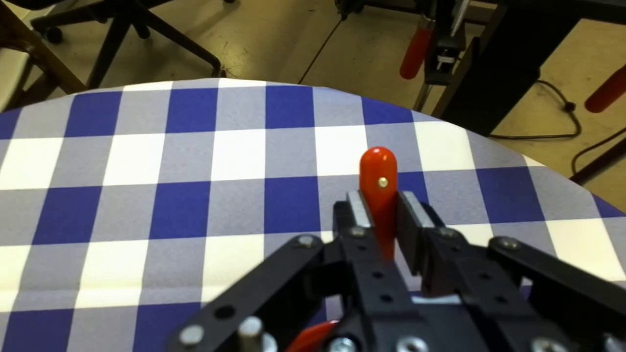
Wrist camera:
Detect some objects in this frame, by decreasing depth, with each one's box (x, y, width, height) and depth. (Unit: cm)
wooden chair: [0, 1, 87, 110], 70.8 cm
blue checkered tablecloth: [0, 79, 626, 273], 26.2 cm

